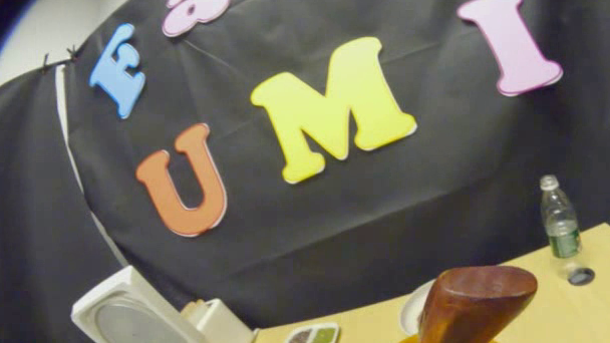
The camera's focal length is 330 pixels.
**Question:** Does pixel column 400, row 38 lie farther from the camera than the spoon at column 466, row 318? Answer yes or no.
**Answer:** Yes

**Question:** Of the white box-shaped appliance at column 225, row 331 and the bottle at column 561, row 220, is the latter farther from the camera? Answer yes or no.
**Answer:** No

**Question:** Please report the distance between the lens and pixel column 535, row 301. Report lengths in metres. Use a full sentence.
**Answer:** Looking through the camera, pixel column 535, row 301 is about 0.410 m away.

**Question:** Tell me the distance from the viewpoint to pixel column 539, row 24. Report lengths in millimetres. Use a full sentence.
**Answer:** The distance between the lens and pixel column 539, row 24 is 556 mm.

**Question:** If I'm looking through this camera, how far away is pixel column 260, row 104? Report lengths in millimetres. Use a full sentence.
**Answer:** Looking through the camera, pixel column 260, row 104 is about 843 mm away.

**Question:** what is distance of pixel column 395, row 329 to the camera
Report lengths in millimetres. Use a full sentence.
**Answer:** The camera sees pixel column 395, row 329 at a depth of 567 mm.

